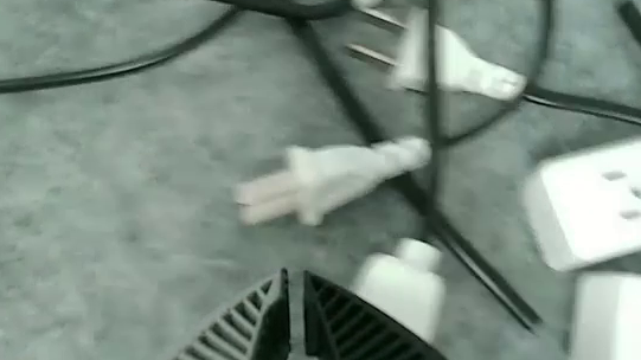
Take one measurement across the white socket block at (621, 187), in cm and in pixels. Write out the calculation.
Physical span ≈ 3.1 cm
Edges: (610, 145), (638, 250)
Span in pixels = sqrt((638 - 610)^2 + (250 - 145)^2) = 109 px
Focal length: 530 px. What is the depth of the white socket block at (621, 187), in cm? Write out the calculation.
Depth = focal length * physical span / span in pixels = 530 * 3.1 / 109 = 15.1 cm
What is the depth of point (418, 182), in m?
0.16
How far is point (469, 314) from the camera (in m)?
0.16
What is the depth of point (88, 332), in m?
0.14
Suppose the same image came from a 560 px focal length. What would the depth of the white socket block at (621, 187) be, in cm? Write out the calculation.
Depth = focal length * physical span / span in pixels = 560 * 3.1 / 109 = 15.9 cm
